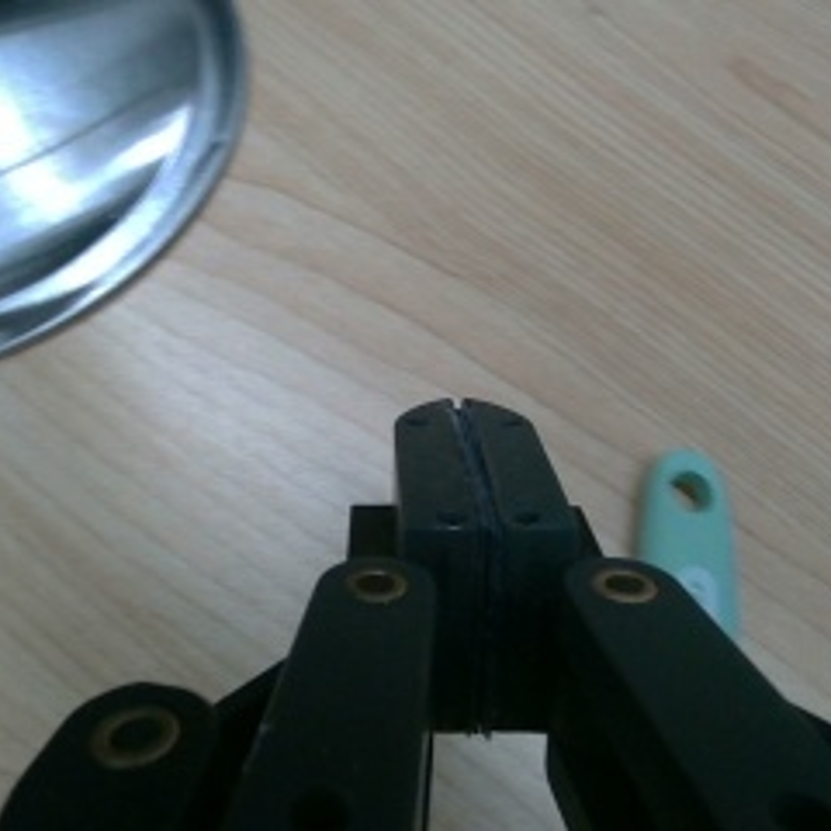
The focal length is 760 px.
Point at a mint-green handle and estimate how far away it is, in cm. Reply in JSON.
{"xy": [687, 507], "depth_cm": 14.0}
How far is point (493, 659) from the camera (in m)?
0.078
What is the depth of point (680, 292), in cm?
15.7
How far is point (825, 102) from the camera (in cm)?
18.0
